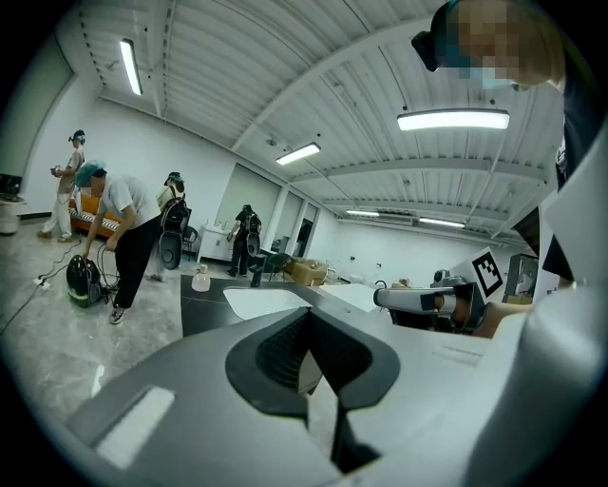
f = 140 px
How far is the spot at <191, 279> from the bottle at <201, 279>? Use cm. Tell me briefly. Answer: The bottle at <201, 279> lies at a distance from the spot at <191, 279> of about 11.5 cm.
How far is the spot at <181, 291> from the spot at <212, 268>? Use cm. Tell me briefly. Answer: The spot at <212, 268> lies at a distance from the spot at <181, 291> of about 265.5 cm.
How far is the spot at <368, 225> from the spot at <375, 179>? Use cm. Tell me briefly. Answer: The spot at <375, 179> lies at a distance from the spot at <368, 225> of about 240.8 cm.
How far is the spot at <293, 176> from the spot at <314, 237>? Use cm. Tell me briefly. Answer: The spot at <314, 237> lies at a distance from the spot at <293, 176> of about 211.2 cm.
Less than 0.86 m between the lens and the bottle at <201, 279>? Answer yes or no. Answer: yes
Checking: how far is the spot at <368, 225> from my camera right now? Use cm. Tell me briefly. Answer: The spot at <368, 225> appears at a camera distance of 500.0 cm.
